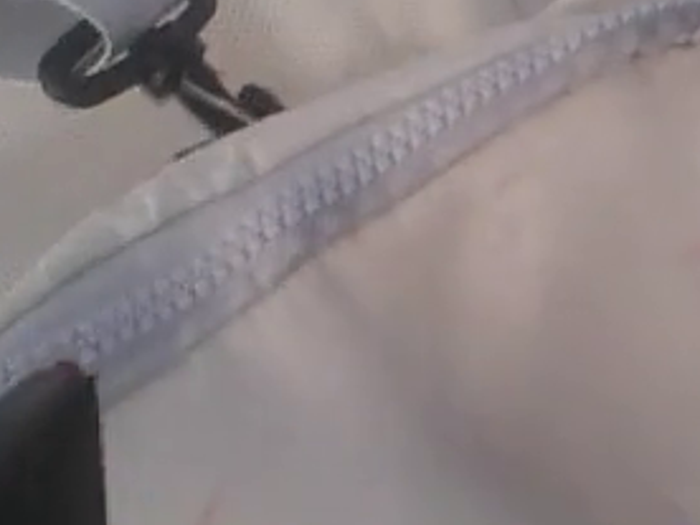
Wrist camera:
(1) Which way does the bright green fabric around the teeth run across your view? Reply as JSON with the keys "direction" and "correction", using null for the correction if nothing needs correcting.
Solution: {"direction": "diagonally, from lower left to upper right", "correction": "the fabric around the teeth is pale greyish lavender, not bright green"}
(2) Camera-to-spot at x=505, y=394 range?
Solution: Approx. 23.1 centimeters.
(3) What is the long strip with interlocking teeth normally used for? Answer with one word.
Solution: Fastening
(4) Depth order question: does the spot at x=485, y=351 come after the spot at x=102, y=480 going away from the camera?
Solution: Yes.
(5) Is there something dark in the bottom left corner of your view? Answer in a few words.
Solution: Yes, there is.
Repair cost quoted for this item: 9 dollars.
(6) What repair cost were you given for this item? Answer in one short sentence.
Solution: The quoted repair cost is 9 dollars.
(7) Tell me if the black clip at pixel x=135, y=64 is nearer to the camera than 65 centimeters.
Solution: Yes.
